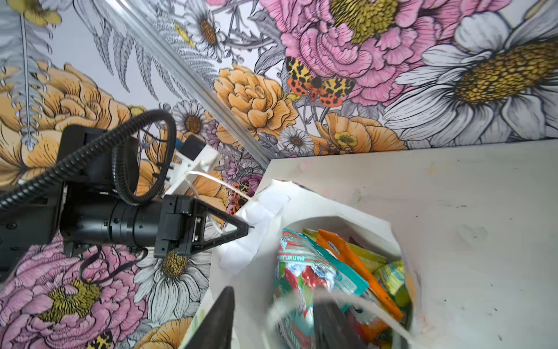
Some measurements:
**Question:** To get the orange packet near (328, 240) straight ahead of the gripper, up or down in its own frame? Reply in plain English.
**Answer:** For pointing at the orange packet near (328, 240), the required vertical shift in the gripper's own frame is down.

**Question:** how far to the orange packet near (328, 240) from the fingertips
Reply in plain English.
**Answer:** From the end effector fingertips to the orange packet near (328, 240) it is 19.0 cm.

